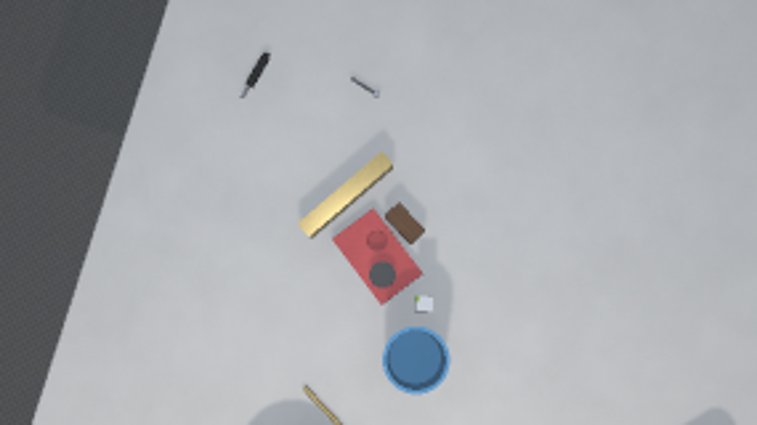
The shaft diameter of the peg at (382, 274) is 0.025 metres.
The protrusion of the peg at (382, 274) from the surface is 0.009 metres.
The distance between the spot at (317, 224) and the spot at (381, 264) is 0.070 metres.
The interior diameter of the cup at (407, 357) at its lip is 0.051 metres.
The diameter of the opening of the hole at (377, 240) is 0.020 metres.
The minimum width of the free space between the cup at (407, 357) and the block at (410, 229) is 0.078 metres.
